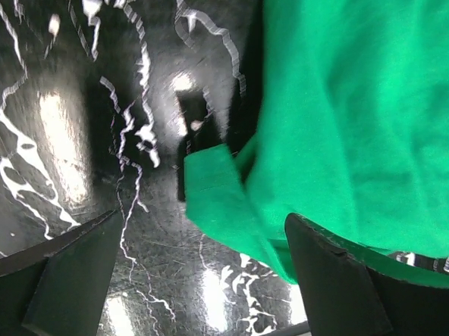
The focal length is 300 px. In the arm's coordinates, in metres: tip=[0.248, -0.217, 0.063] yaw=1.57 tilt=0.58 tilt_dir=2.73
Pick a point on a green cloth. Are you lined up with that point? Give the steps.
Green cloth: pixel (346, 151)
Where the gripper would land: (192, 201)
Gap right in the image ≈ 0.099 m
Gap up in the image ≈ 0.026 m
Image right, in the arm's axes = (cos(yaw), sin(yaw)) = (cos(1.57), sin(1.57)) = (0.001, 1.000)
Image up, in the arm's axes = (-sin(yaw), cos(yaw)) = (-1.000, 0.001)
Move = gap right * image right + gap up * image up = 0.099 * (0.001, 1.000) + 0.026 * (-1.000, 0.001) = (-0.026, 0.099) m
New position = tip + move = (0.248, -0.217) + (-0.026, 0.099) = (0.222, -0.118) m
Distance to move = sqrt((-0.026)^2 + 0.099^2) = 0.102 m
Lined up (within 0.02 m)? 0.102 >= 0.02, so no
